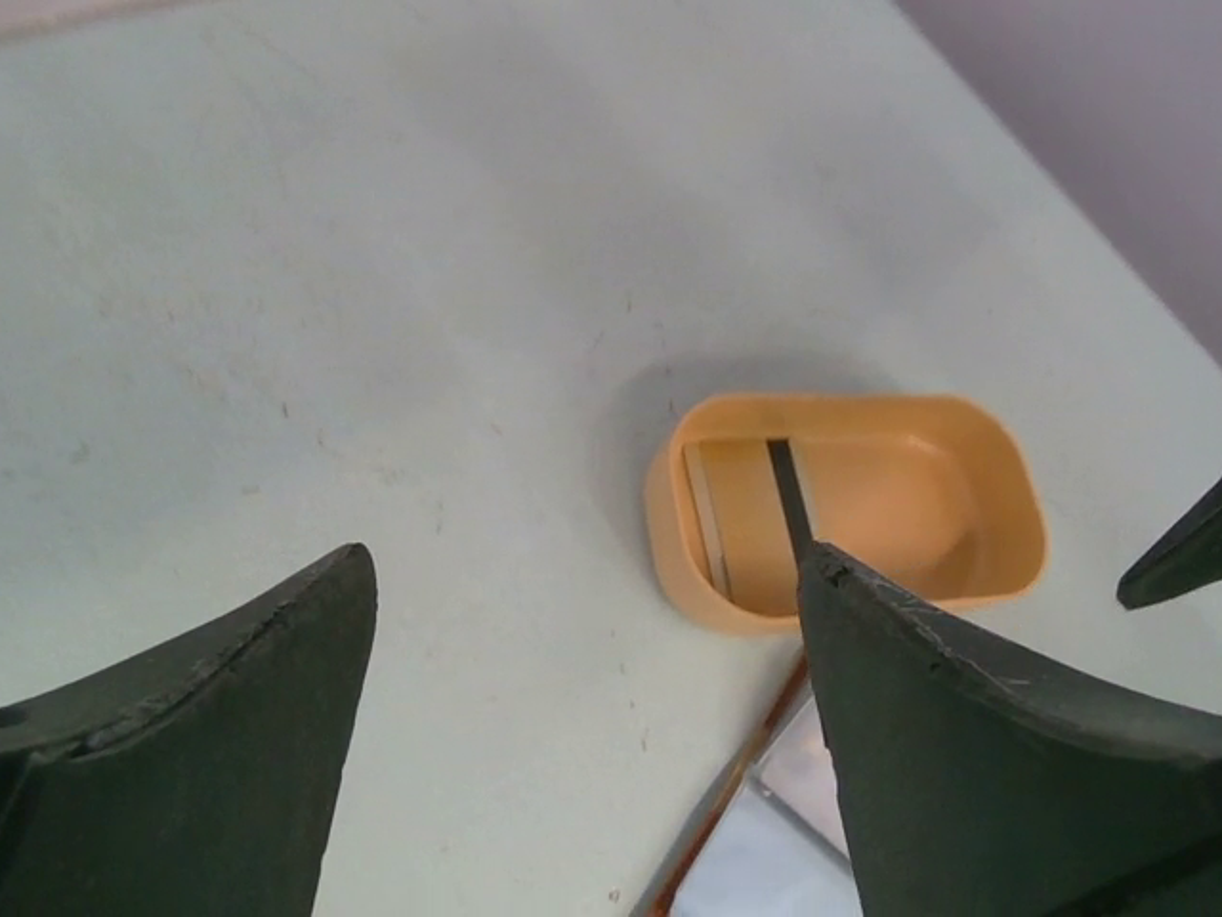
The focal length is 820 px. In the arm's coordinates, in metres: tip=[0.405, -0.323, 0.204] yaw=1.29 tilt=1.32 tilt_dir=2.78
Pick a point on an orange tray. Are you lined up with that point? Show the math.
Orange tray: pixel (896, 469)
Where the gripper would land, going straight down: (445, 706)
Offset right in the image ≈ 0.221 m
Offset up in the image ≈ 0.126 m
Image right, in the arm's axes = (cos(yaw), sin(yaw)) = (cos(1.29), sin(1.29)) = (0.277, 0.961)
Image up, in the arm's axes = (-sin(yaw), cos(yaw)) = (-0.961, 0.277)
Move = offset right × image right + offset up × image up = 0.221 × (0.277, 0.961) + 0.126 × (-0.961, 0.277) = (-0.060, 0.247) m
Target = tip + move = (0.405, -0.323) + (-0.060, 0.247) = (0.345, -0.076) m
Length of the move = √((-0.060)² + 0.247²) = 0.254 m
Lined up (within 0.02 m)? 0.254 ≥ 0.02, so no
